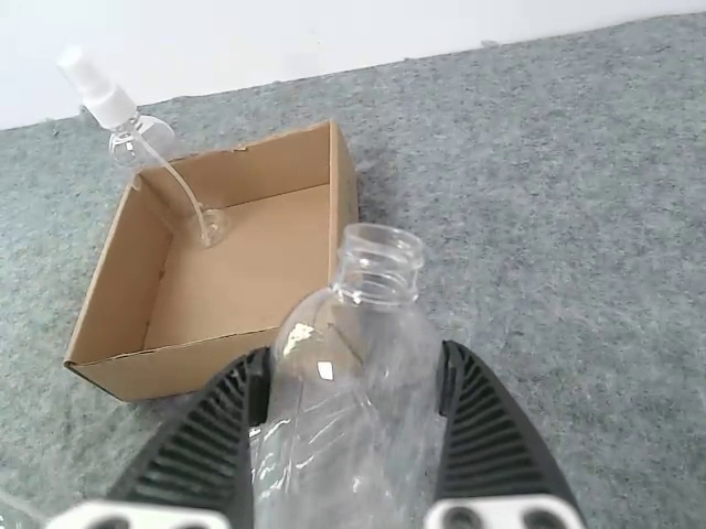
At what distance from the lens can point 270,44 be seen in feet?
1.529

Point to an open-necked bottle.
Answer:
[353,331]

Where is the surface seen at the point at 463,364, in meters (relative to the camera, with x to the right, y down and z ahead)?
(0.028, 0.025, 0.122)

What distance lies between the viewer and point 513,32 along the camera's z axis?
413 millimetres

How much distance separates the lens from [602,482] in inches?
8.18

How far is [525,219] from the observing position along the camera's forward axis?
0.292 m

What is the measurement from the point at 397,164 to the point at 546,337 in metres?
0.162

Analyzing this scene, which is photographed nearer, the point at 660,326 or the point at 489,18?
the point at 660,326

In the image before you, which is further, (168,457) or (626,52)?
(626,52)

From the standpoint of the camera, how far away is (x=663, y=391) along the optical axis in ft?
0.720

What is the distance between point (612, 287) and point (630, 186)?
0.216 feet

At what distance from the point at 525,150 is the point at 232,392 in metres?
0.269

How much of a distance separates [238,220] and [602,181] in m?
0.246

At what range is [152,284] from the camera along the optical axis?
1.171ft

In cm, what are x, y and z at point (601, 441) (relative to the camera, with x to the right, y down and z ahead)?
(10.9, 7.7, 21.6)

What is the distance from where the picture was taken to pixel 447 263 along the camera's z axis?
29.2cm

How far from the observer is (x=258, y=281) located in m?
0.338

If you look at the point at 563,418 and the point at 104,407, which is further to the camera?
the point at 104,407
